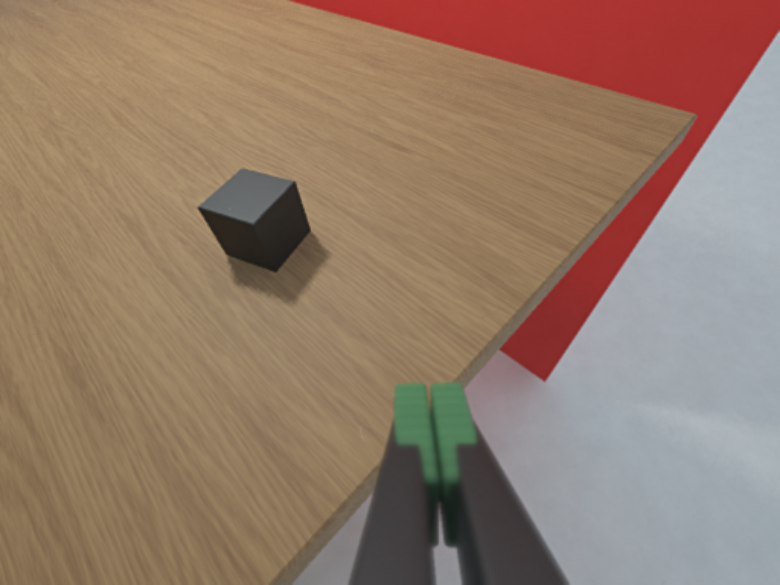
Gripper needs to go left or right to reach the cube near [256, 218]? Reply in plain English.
The cube near [256, 218] lies to the gripper's left.

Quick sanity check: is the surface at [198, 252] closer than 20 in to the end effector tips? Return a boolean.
True

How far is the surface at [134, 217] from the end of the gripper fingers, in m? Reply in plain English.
Measured at the fingertips, my distance to the surface at [134, 217] is 0.328 m.

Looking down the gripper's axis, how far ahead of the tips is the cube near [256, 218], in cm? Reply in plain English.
Only counting the approach direction, the cube near [256, 218] is forward of the fingertip plane by 15.6 cm.

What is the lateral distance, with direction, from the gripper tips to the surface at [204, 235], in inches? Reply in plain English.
To be in line with the surface at [204, 235], the fingertips should slide 6.2 in to the left.

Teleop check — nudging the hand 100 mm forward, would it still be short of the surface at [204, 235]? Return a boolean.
True

